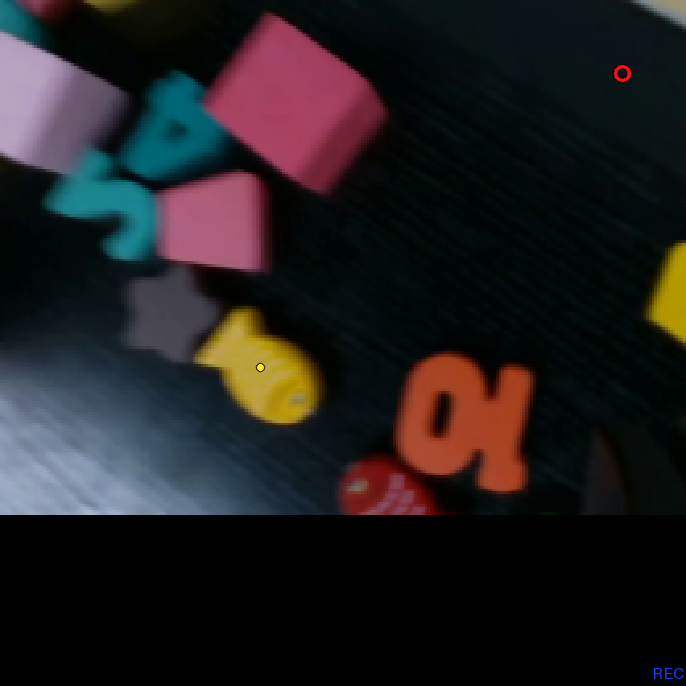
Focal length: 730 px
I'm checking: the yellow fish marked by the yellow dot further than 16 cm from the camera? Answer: Yes
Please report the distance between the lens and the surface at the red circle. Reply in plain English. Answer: Roughly 24.5 cm from the viewpoint.
